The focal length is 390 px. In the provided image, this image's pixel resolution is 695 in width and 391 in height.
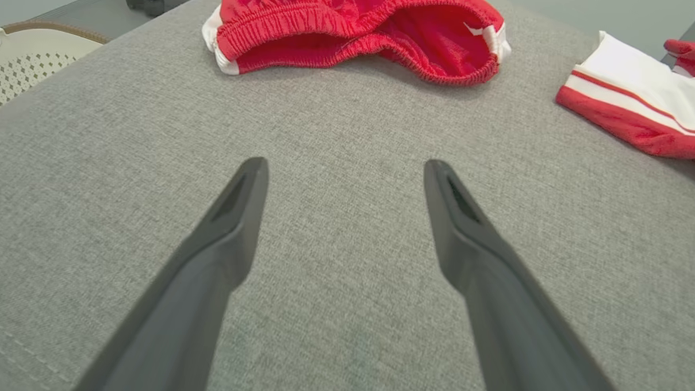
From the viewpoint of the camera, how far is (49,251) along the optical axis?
6.51 inches

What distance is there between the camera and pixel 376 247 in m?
0.19

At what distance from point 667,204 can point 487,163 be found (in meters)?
0.11

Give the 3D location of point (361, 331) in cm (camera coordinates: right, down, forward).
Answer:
(0.6, 5.6, 16.8)

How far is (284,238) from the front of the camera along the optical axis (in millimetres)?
182

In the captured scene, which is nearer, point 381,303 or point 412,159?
point 381,303

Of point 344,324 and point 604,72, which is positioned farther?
point 604,72

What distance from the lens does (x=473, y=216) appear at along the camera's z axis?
0.09 meters

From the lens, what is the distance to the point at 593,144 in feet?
0.84

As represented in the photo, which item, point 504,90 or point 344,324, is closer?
point 344,324

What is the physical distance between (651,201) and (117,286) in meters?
0.29

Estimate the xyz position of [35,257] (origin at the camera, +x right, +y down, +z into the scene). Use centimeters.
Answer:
(-13.5, 2.7, 16.4)

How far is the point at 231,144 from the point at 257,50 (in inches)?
2.81

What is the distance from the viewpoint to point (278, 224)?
7.31 inches

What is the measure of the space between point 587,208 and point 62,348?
260mm

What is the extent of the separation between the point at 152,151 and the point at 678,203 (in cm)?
30.7

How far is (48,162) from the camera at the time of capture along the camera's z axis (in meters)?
0.19

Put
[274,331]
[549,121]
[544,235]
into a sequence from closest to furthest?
1. [274,331]
2. [544,235]
3. [549,121]

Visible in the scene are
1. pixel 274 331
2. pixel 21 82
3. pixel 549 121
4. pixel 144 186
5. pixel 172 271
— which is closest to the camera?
pixel 172 271

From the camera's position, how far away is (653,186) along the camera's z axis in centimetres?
24.2

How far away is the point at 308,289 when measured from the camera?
0.565ft

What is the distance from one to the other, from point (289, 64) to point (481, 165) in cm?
13.5

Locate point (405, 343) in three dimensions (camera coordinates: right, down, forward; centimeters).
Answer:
(2.4, 6.1, 16.8)
